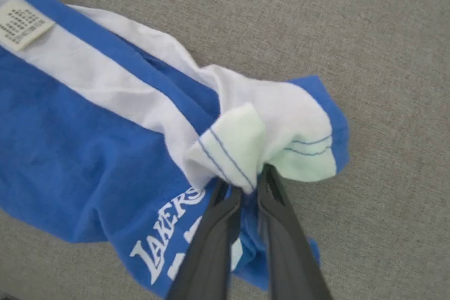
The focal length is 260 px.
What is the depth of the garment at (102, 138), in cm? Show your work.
True size ≈ 13.3 cm
Edges: (68, 240), (142, 25)
Apparent size = √((142 - 68)² + (240 - 25)²) = 227 px
Depth = focal length · true size / apparent size = 260 · 13.3 / 227 = 15.2 cm
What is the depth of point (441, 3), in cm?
18.8
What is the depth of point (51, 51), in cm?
14.3
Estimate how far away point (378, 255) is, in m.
0.163
